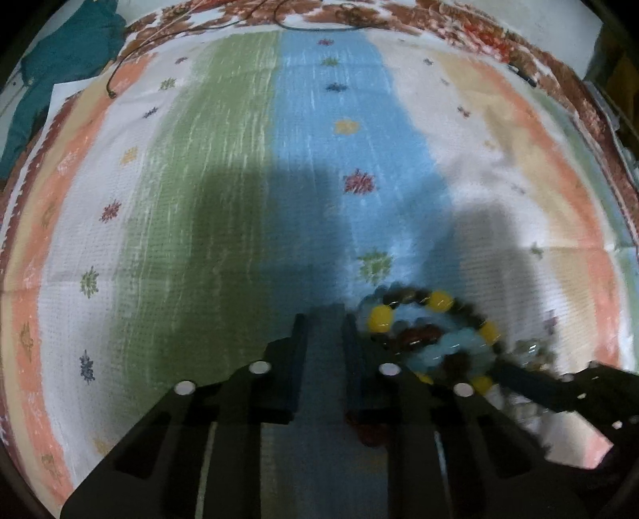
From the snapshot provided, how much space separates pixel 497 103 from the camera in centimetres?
21.6

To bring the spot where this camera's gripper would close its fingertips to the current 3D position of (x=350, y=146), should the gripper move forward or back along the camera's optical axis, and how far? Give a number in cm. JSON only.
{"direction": "forward", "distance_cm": 2.9}

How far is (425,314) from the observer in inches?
4.87

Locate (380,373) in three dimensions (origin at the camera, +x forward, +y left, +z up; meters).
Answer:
(0.075, -0.019, -0.036)

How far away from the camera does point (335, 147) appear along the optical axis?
0.159 meters

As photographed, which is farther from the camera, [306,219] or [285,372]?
[306,219]

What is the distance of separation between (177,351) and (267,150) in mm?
139

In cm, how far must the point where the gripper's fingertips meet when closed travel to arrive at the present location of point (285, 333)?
2.3

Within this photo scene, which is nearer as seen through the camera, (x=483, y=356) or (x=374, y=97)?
(x=483, y=356)

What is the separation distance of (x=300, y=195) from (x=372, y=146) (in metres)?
0.068

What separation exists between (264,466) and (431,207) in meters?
0.178

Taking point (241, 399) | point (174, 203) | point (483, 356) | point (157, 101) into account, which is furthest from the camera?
point (157, 101)

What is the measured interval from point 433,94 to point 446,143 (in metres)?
0.089

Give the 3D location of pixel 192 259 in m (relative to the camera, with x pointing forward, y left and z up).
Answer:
(0.126, 0.075, 0.002)

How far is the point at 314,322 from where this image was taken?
12.0 centimetres

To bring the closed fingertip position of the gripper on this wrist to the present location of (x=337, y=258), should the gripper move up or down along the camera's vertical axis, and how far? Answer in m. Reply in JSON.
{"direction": "up", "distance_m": 0.037}

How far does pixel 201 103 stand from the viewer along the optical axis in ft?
0.560

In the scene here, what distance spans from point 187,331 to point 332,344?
0.076 m

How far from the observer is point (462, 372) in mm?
113

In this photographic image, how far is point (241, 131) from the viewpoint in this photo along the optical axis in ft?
0.525

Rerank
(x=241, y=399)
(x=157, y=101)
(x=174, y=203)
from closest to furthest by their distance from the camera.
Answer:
(x=241, y=399) → (x=174, y=203) → (x=157, y=101)

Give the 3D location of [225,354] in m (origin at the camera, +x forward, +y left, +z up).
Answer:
(0.110, 0.049, -0.045)

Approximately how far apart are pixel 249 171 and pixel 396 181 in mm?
97

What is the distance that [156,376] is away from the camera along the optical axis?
0.326ft

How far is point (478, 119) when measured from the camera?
193 mm

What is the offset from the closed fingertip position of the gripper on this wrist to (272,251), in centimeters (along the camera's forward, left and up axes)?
(0.0, 2.8, 4.1)
